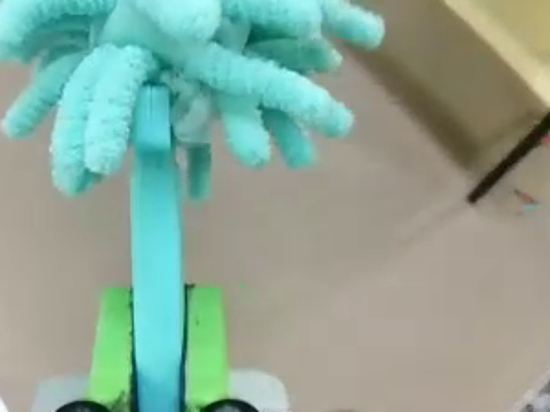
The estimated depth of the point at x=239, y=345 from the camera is 53.5 centimetres.
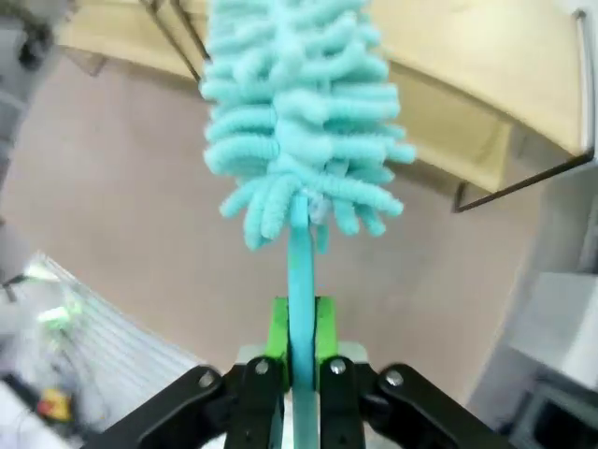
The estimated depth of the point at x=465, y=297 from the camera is 55.1 centimetres.
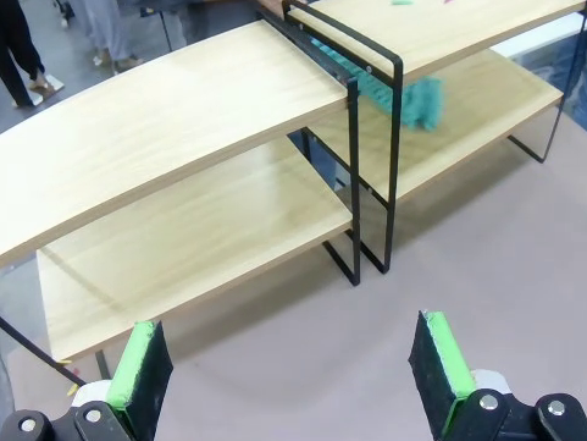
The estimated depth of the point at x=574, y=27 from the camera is 122.6 centimetres.
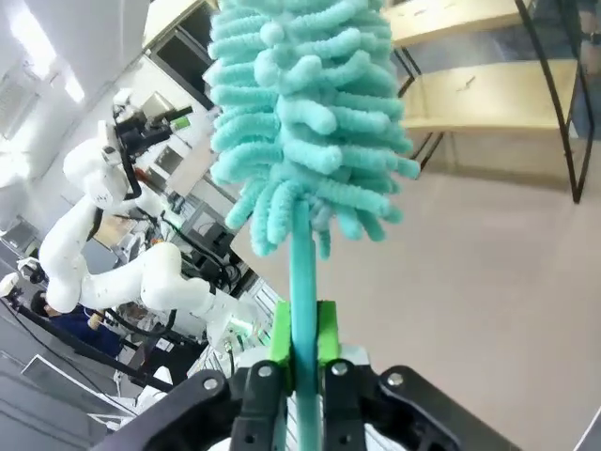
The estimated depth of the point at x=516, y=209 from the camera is 52.5 centimetres.
